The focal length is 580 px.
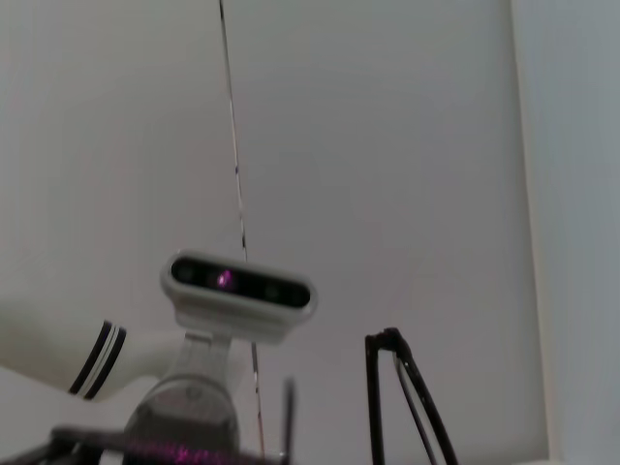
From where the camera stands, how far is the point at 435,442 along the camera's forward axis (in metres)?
0.746

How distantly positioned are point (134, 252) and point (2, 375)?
201 millimetres

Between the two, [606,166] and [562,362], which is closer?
[606,166]

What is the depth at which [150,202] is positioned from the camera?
2.274 feet

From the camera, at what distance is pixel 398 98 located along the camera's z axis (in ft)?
2.415

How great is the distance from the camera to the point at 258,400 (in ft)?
2.330

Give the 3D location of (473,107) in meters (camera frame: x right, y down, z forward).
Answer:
(0.199, -0.163, 0.752)

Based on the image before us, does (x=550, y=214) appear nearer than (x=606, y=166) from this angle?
No

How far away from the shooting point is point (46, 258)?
0.679m

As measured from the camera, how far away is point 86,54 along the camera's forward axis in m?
0.683

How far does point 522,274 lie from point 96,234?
0.528 m

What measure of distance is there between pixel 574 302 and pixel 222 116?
0.474 m

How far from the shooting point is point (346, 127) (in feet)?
2.380

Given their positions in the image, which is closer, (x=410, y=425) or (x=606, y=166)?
(x=606, y=166)

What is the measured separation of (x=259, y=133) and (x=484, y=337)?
38.3cm

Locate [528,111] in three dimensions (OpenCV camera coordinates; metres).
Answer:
(0.272, -0.158, 0.761)

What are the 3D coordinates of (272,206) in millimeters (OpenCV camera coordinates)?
(-54, -34, 712)

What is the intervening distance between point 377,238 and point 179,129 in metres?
0.273

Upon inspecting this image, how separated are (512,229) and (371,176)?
19.7cm

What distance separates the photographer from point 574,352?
0.709 metres

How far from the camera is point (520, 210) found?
761 millimetres
